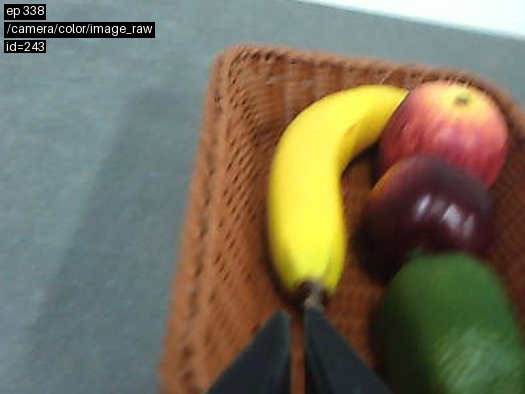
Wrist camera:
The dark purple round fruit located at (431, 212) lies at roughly 28cm from the camera.
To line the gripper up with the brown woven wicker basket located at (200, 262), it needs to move 4cm left.
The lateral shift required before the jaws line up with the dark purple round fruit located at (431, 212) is 6cm right.
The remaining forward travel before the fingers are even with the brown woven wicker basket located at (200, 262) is 9cm.
